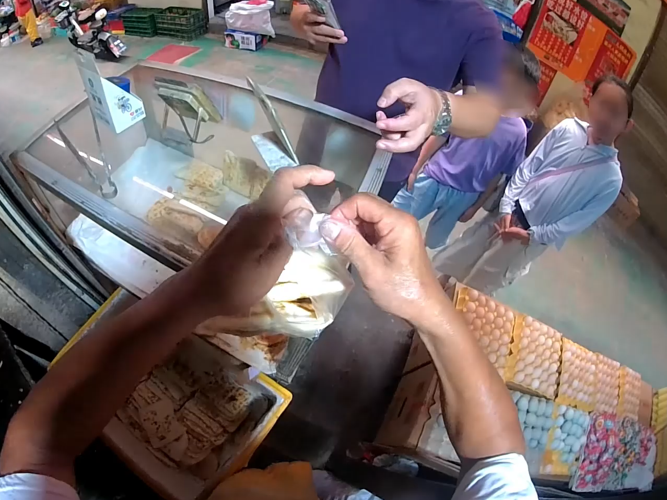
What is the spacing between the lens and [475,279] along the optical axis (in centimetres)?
134.4

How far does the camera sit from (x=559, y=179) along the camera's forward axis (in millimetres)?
893

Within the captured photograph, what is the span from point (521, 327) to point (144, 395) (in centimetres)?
134.5

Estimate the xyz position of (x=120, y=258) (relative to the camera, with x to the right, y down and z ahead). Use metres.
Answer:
(-0.585, 0.029, 0.747)

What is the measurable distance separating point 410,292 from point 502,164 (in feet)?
3.457

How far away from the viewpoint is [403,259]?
264mm

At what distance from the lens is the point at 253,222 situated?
0.782 ft

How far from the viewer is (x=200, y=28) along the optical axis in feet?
9.311

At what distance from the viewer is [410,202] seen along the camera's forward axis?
138.7 centimetres

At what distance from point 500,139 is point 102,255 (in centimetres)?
133.4

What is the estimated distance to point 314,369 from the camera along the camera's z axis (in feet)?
4.998

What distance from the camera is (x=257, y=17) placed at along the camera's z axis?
2.410m

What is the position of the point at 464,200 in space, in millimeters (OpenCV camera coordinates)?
(548, -195, 1238)

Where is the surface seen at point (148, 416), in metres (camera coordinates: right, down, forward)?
(-0.544, 0.528, 0.773)

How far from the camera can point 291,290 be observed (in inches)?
13.29

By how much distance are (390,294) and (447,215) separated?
1188 millimetres
